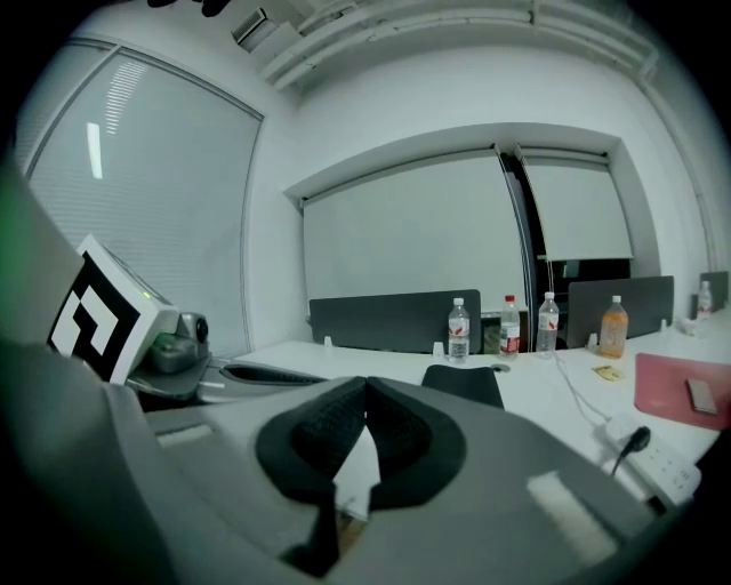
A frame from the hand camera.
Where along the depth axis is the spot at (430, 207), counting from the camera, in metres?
0.81 metres
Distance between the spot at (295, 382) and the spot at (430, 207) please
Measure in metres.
0.94 metres
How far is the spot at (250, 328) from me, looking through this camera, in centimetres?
84 centimetres
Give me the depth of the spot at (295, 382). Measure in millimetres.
124 millimetres
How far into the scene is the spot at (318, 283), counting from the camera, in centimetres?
113 centimetres
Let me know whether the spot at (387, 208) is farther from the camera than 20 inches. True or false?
true
